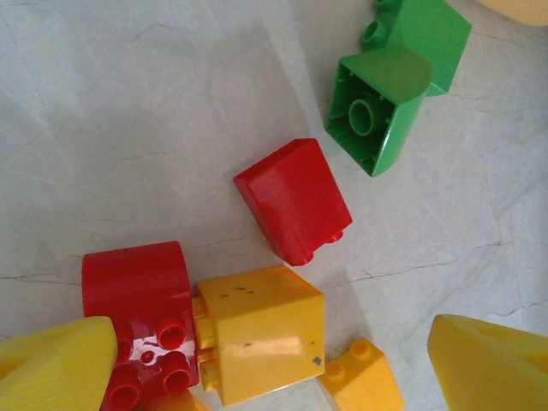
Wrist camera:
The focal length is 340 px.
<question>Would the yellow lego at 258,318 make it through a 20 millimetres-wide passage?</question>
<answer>no</answer>
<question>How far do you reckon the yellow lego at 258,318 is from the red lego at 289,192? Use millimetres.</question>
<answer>They're about 45 millimetres apart.</answer>
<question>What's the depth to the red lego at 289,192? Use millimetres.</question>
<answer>121 millimetres or so.</answer>
